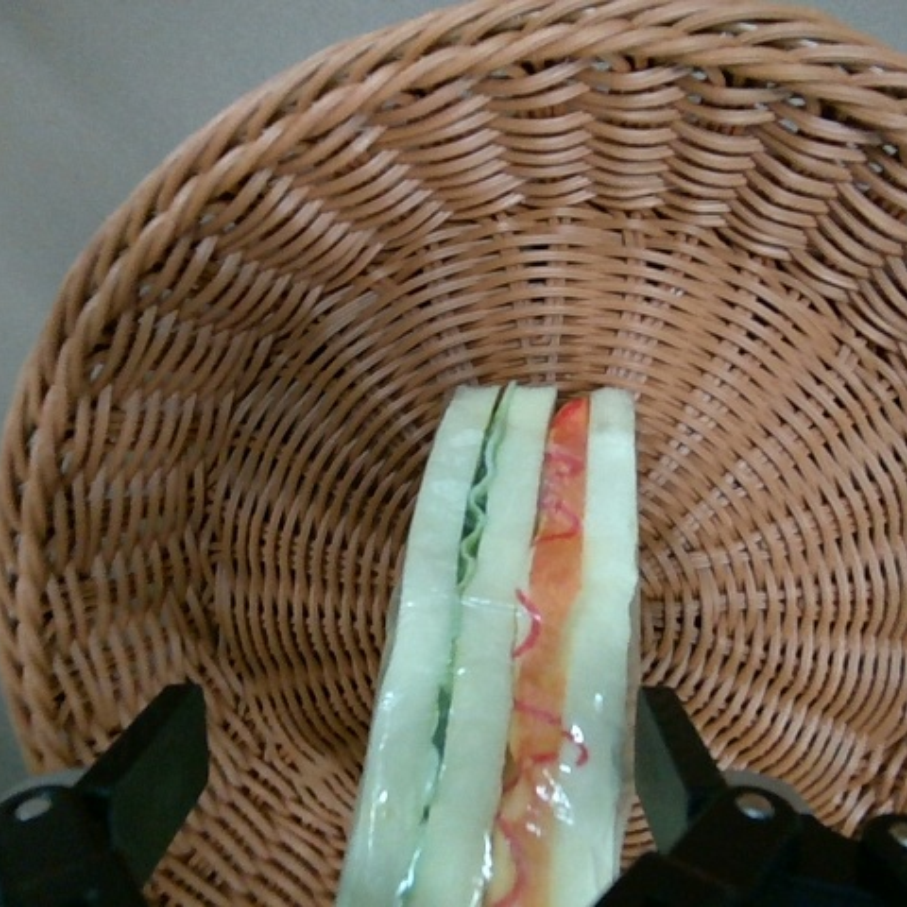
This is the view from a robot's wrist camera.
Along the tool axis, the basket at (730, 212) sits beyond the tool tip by 1.6 inches.
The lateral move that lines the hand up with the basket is 3.0 inches right.
